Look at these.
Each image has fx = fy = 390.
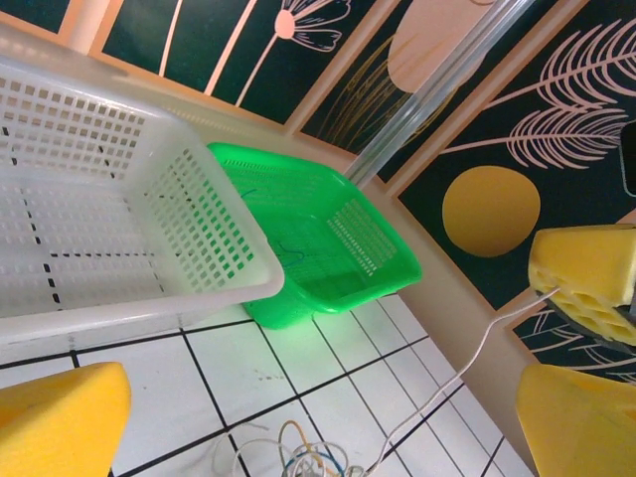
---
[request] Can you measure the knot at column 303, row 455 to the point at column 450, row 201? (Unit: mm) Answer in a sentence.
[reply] The distance is about 587mm.
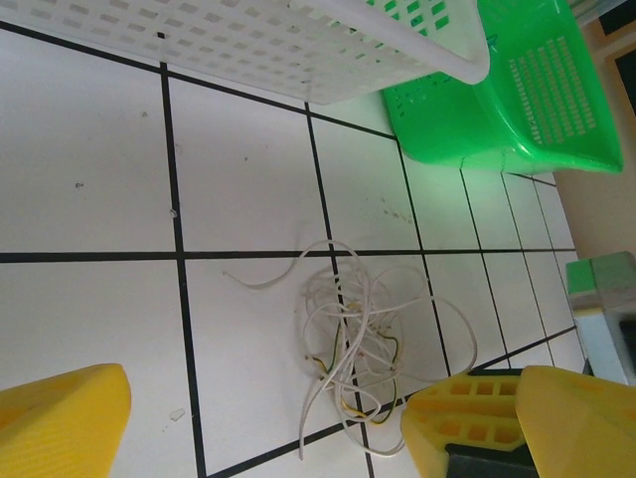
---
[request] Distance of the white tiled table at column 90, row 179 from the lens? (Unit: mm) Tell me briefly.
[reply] Maybe 170mm.
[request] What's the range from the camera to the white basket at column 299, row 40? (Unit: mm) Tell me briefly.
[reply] Maybe 177mm.
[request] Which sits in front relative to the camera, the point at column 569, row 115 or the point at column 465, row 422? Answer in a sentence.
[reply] The closer one is the point at column 465, row 422.
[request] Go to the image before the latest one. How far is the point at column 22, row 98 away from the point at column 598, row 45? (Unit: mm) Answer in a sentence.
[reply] It comes to 823mm.
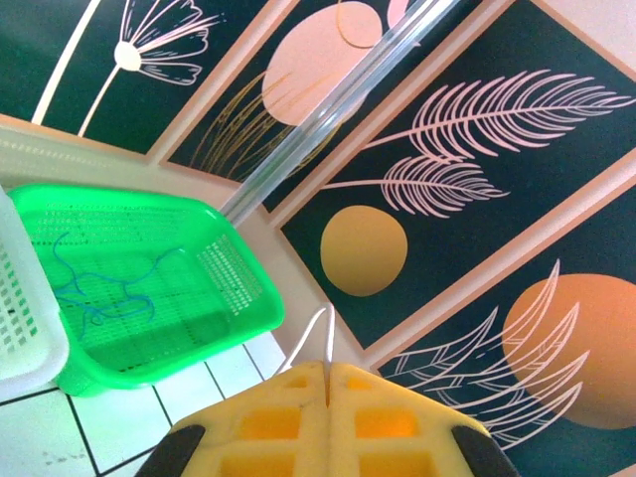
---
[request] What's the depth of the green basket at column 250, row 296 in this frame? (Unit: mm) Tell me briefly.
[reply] 685mm, roughly.
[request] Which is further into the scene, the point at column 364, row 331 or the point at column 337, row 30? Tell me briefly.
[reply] Probably the point at column 364, row 331.
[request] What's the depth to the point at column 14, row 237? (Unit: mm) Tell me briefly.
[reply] 371mm from the camera.
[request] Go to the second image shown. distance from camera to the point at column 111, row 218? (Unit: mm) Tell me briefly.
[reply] Maybe 171mm.
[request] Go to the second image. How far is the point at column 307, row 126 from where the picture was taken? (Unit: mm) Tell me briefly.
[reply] 269mm, roughly.
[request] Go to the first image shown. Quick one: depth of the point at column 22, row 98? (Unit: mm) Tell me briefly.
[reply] 344mm, roughly.
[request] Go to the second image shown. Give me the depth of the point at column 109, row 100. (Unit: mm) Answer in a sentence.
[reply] The point at column 109, row 100 sits about 185mm away.
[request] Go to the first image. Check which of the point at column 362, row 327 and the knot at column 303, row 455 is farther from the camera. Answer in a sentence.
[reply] That would be the point at column 362, row 327.
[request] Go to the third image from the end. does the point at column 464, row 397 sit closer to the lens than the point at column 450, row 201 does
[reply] yes
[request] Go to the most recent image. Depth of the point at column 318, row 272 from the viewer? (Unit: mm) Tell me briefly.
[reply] 806mm or so.
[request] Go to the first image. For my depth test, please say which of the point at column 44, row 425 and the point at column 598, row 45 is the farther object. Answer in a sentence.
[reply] The point at column 598, row 45 is farther.
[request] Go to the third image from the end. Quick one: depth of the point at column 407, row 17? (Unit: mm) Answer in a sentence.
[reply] I'd estimate 637mm.
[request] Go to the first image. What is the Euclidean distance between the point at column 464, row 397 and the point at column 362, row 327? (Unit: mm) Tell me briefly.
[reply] Roughly 229mm.
